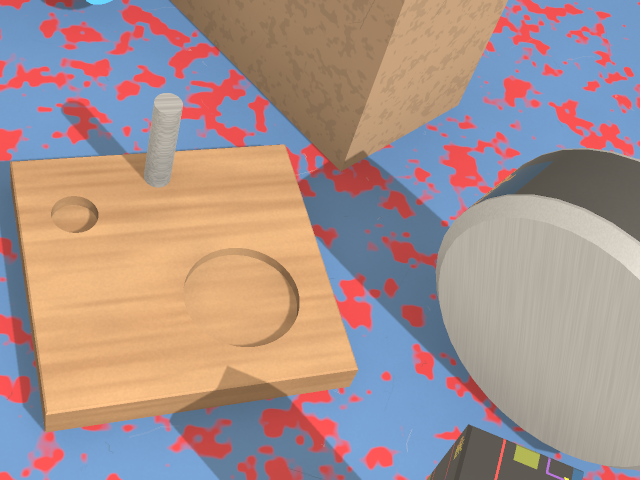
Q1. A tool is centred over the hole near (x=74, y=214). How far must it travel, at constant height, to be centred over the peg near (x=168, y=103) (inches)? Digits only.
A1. 1.1

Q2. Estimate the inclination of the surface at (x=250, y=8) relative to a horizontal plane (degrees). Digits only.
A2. 90

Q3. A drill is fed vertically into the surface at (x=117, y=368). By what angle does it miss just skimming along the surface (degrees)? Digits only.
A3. 90

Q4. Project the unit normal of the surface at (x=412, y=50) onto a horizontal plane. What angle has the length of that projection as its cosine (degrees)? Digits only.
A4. 0

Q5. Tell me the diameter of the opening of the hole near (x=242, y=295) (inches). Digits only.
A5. 1.3

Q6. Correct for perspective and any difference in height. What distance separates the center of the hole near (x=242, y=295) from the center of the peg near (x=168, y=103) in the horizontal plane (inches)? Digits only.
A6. 1.9

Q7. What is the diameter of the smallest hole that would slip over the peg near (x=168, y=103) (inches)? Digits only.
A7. 0.3

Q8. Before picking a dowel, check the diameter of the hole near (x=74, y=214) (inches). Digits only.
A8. 0.5

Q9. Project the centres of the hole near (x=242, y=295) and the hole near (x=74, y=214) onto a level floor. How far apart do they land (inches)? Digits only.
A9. 2.1

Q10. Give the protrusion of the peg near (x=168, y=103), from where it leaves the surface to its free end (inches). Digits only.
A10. 1.3

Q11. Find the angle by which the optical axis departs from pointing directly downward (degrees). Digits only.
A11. 38

